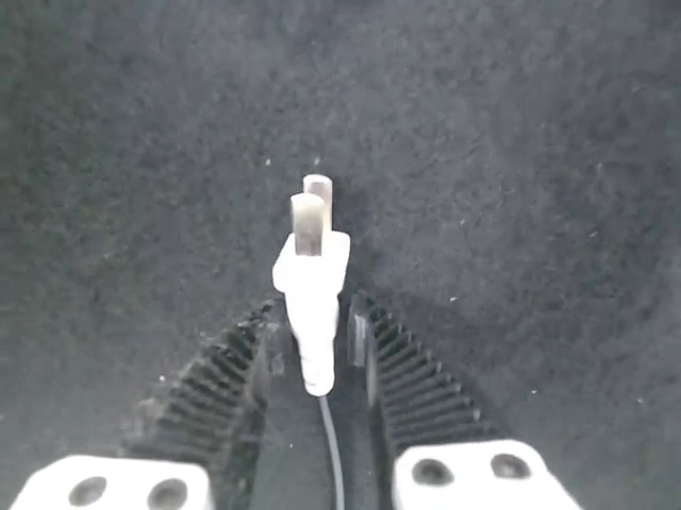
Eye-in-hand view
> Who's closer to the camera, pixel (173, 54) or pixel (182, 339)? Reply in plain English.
Pixel (173, 54) is closer.
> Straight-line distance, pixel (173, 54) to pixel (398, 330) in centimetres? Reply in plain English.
About 7.7 cm, straight-line.
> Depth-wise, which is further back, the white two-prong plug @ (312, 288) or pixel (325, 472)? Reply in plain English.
Pixel (325, 472) is the farther one.
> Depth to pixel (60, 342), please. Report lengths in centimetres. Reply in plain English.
I'd estimate 12.4 cm.
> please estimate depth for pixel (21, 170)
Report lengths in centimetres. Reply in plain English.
Looks like 10.9 cm.
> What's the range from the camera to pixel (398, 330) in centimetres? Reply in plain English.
Depth: 10.8 cm.
